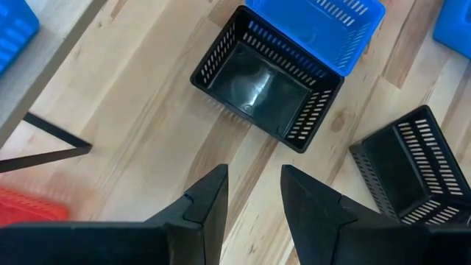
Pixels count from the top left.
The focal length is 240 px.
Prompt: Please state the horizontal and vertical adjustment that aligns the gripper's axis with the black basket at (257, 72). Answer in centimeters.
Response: right 1.8, up 2.3

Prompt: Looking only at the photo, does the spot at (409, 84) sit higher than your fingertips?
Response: yes

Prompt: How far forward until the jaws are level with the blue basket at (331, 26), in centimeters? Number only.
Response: 29.2

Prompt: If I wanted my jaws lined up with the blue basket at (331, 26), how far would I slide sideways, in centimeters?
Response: right 13.0

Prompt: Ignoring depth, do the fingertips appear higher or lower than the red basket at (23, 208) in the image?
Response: higher

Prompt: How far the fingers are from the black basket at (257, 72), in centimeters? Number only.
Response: 24.7

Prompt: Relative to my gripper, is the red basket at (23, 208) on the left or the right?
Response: left

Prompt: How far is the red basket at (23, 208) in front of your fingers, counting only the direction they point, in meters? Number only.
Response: 0.106

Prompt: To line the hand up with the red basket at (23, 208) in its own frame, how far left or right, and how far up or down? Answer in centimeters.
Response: left 23.1, down 10.0

